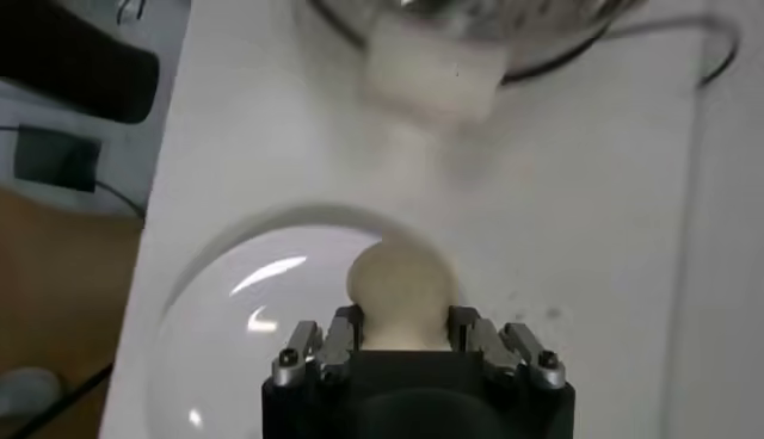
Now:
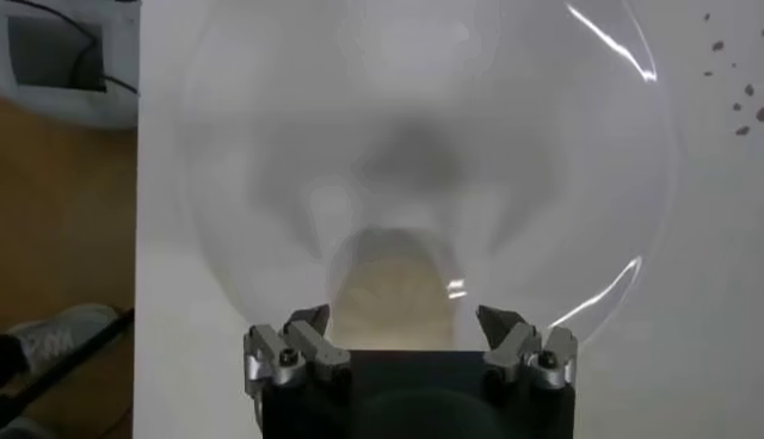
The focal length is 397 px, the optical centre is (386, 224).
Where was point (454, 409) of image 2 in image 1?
on the gripper
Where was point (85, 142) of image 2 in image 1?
[64, 217]
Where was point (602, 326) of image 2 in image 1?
out of view
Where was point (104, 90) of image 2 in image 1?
[92, 191]
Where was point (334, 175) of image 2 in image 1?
[254, 385]
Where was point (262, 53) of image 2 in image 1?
[215, 305]
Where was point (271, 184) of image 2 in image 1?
[210, 388]
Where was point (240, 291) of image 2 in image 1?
out of view
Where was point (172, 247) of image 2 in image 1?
[133, 424]
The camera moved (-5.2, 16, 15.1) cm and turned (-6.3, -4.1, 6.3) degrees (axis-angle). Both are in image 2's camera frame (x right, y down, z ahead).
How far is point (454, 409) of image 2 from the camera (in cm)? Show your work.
Match in image 1: it moves with the camera, so can't triangulate
Depth ≈ 12.7 cm
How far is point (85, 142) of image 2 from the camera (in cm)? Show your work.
Match in image 1: (64, 217)
Lens distortion: small
Without the rotation = (64, 217) rotated by (6.3, 4.1, -6.3) degrees = (106, 207)
Disparity in y = 207 - 142 = 65 px
Pixels from centre = 207 - 224 = -17 px
Depth = (focal length · move down - pixels from centre · move ahead) / disparity = (397 · 16 - (-17) · 15.1) / 65 = (6352 - (-256.7)) / 65 = 6608.7 / 65 = 101.7 cm
